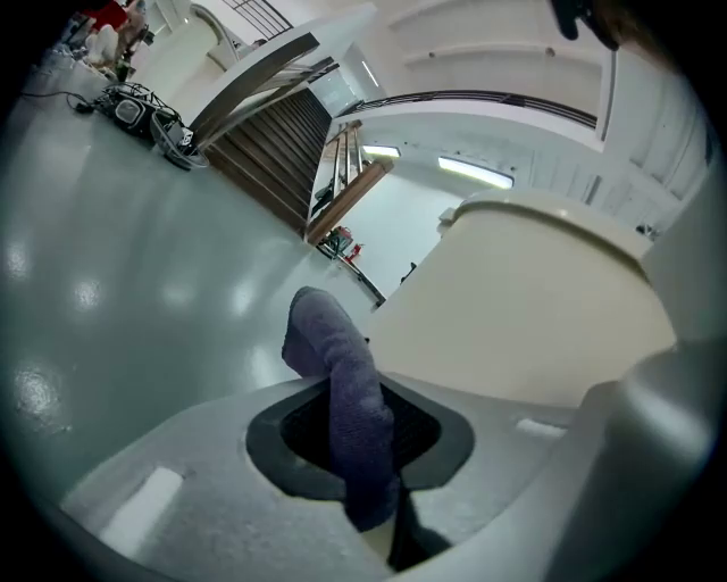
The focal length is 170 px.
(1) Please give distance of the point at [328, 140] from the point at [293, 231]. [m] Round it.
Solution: approx. 3.0 m
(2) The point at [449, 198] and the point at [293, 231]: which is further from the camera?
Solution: the point at [449, 198]
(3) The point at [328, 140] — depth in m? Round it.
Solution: approx. 3.0 m
